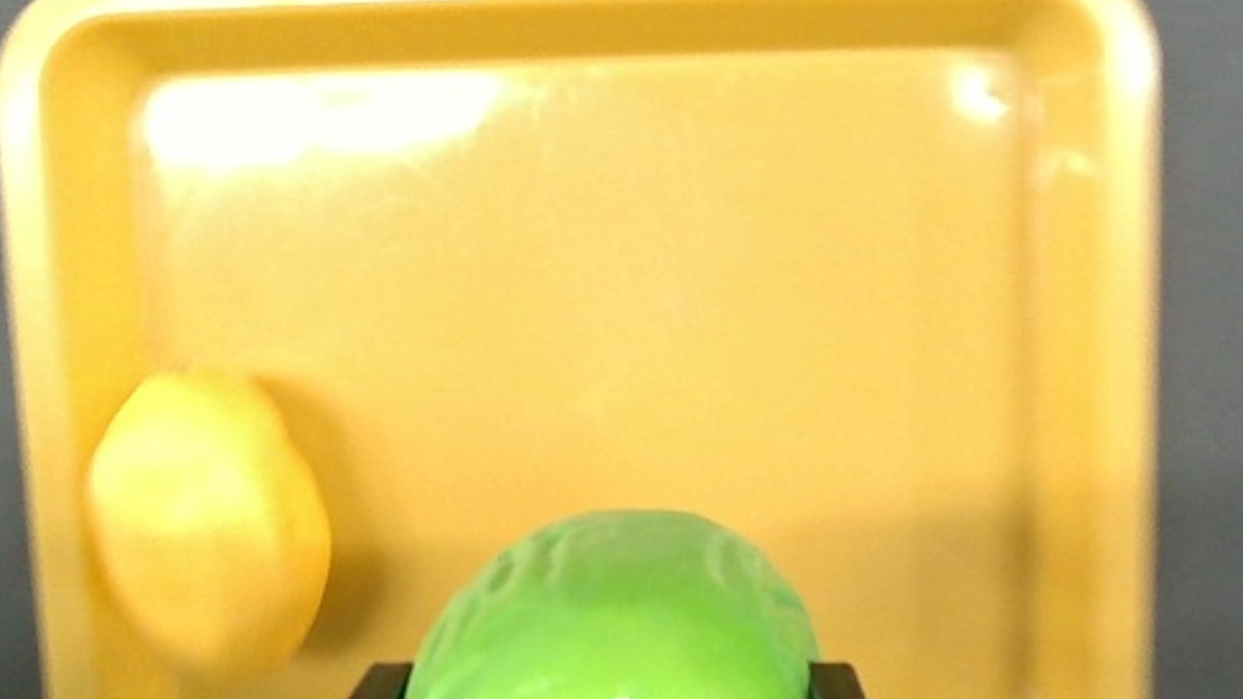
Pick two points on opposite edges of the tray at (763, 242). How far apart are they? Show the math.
True size: about 33.1 cm
Opposite edges: (18, 394), (1152, 384)
Size in pixels = sqrt((1152 - 18)^2 + (394 - 384)^2) = 1134 px
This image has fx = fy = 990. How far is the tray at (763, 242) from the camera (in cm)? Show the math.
Depth = focal length * true size / size in pixels = 990 * 33.1 / 1134 = 28.9 cm
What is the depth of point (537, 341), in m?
0.315
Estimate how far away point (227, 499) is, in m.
0.263
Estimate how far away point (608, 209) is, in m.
0.312
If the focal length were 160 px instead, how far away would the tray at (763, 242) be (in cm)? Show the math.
Depth = focal length * true size / size in pixels = 160 * 33.1 / 1134 = 4.7 cm
